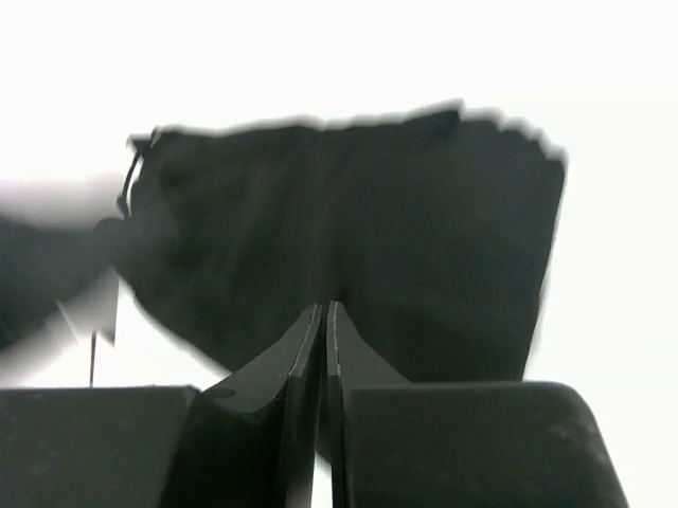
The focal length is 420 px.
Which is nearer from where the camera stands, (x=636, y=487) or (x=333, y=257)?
(x=636, y=487)

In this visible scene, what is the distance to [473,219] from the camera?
248 millimetres

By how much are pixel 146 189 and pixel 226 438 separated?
1.559 feet

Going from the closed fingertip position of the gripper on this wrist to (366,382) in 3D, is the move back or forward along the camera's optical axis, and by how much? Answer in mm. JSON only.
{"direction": "back", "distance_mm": 71}

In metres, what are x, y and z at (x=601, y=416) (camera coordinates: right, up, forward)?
(0.134, -0.082, 0.214)

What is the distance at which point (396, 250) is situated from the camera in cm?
27.3

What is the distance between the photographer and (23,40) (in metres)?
0.538

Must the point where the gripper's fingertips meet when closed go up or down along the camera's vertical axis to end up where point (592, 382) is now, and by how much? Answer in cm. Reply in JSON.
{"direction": "down", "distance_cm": 4.6}

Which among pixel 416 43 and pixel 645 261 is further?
pixel 416 43

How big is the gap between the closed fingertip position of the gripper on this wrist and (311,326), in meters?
0.032

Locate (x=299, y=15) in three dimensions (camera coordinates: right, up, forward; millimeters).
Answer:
(-35, 204, 350)

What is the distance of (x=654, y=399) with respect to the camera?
199mm

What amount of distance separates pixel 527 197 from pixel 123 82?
1.928 ft

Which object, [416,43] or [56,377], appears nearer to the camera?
[416,43]

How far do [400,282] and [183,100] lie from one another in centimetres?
36.2

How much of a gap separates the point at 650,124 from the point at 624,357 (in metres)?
0.114

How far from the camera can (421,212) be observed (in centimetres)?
26.9

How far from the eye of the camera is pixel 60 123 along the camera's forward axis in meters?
0.585

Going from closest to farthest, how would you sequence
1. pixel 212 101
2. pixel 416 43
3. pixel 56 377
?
pixel 416 43
pixel 212 101
pixel 56 377

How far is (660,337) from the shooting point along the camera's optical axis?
0.646 ft

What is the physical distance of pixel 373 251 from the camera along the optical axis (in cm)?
28.3

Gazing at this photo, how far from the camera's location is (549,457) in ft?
0.099

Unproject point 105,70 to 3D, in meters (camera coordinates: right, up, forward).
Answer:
(-0.347, 0.275, 0.610)

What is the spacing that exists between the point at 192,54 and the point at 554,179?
41.3 centimetres

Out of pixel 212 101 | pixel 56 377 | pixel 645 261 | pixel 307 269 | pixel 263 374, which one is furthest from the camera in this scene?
pixel 56 377

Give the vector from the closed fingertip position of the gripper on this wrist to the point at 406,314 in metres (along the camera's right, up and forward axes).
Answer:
(0.046, -0.017, 0.113)

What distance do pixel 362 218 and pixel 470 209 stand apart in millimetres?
76
